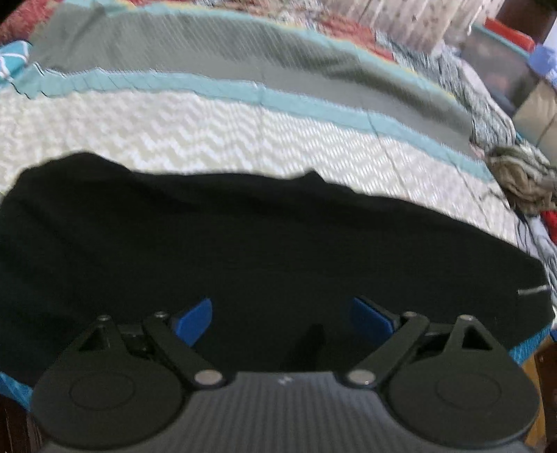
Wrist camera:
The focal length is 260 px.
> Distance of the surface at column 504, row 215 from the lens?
Around 43.4 centimeters.
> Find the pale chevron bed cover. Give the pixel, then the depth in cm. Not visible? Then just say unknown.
column 174, row 132, 28.0 centimeters
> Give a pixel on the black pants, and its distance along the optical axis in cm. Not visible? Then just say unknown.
column 244, row 244, 21.4 centimeters
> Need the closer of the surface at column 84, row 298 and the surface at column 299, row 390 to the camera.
The surface at column 299, row 390.
